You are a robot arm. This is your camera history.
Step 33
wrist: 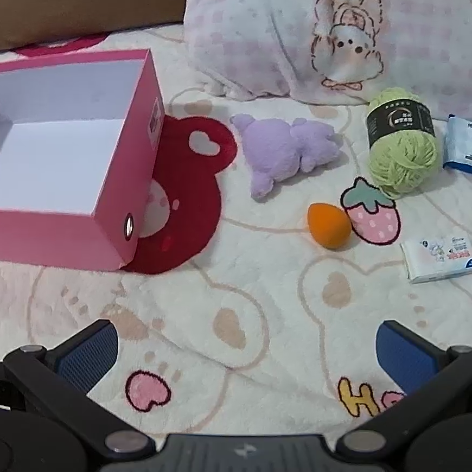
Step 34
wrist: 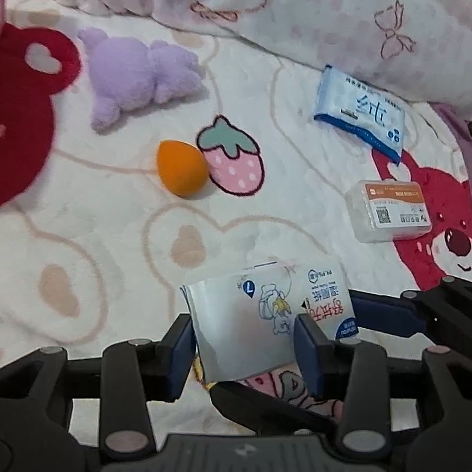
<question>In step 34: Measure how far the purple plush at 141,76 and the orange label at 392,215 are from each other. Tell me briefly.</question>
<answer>Best guess: 27.4 cm.</answer>
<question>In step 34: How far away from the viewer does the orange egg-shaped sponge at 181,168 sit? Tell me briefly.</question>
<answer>The depth is 31.4 cm.</answer>
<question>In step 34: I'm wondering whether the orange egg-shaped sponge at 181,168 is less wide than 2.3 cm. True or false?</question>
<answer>false</answer>
